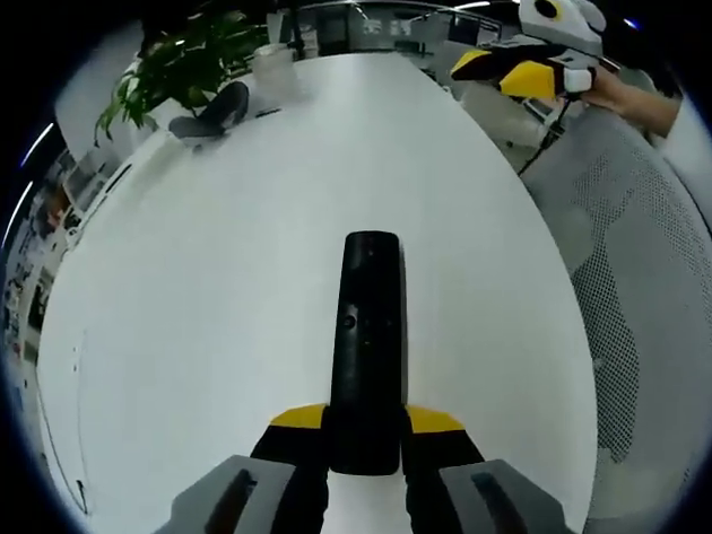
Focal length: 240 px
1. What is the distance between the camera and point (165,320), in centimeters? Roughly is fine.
About 16 centimeters.
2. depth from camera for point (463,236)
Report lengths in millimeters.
About 178 millimeters.
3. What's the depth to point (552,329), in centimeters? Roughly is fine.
About 13 centimeters.
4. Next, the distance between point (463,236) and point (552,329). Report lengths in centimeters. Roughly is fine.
About 10 centimeters.
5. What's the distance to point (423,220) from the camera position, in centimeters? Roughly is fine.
About 19 centimeters.
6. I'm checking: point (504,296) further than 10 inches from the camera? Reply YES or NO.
NO.
